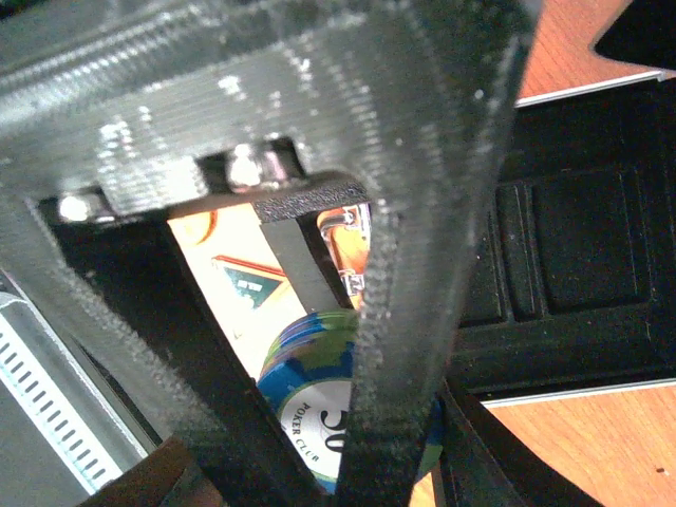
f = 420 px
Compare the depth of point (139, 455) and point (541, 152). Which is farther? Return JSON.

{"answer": "point (139, 455)"}

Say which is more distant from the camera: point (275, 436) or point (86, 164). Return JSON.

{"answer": "point (275, 436)"}

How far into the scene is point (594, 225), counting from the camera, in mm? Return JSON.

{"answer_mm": 293}

